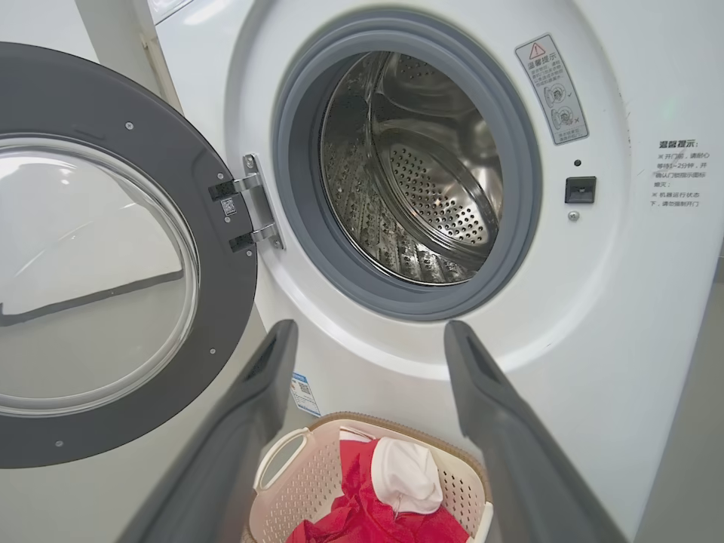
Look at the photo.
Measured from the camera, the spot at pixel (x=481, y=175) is 61.0 cm away.
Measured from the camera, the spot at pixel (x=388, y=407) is 52.5 cm away.
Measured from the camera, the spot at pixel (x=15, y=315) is 34.4 cm away.
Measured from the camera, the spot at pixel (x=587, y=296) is 30.0 cm away.
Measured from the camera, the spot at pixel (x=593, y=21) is 21.7 cm away.
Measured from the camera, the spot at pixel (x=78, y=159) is 35.0 cm away.
